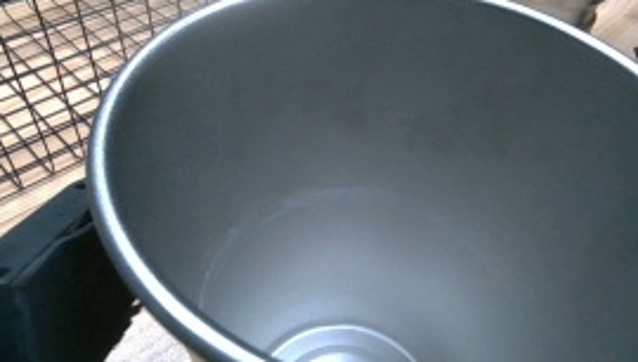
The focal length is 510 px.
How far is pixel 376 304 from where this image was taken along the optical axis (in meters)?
0.132

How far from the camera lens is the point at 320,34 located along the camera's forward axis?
9.4 centimetres

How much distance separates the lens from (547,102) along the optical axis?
95mm

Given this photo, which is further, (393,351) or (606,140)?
(393,351)

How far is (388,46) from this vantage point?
10.4cm

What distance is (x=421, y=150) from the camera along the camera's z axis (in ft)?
0.376

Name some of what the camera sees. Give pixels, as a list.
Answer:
- black wire basket (57, 29)

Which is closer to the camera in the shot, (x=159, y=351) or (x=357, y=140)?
(x=357, y=140)

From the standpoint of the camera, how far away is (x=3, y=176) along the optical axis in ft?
0.672

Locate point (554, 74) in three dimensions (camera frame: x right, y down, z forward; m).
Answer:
(0.043, -0.020, 0.093)

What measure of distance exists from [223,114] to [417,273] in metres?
0.061

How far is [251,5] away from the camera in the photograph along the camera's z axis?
0.273ft

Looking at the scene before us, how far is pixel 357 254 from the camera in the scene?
128 mm

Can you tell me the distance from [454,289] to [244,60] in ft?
0.234

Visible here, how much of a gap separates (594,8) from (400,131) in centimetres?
20.3

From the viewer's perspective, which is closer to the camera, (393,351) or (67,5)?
(393,351)

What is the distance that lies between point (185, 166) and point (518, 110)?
6.5cm

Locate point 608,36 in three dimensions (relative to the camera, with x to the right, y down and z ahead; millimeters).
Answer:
(185, -92, 322)
